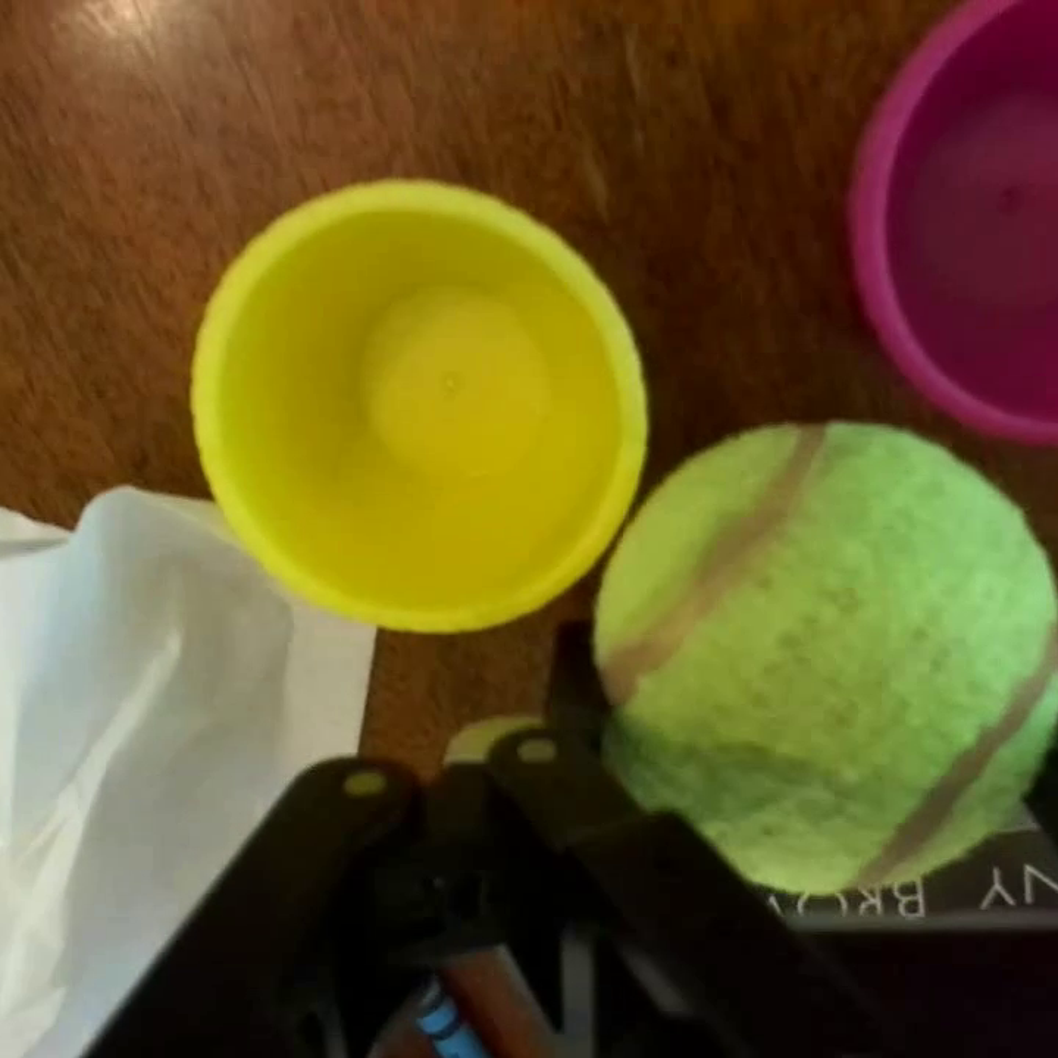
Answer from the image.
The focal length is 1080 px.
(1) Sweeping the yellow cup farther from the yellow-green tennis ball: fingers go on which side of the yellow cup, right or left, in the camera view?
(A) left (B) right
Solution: B
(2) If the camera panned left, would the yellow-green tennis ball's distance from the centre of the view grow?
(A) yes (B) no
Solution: A
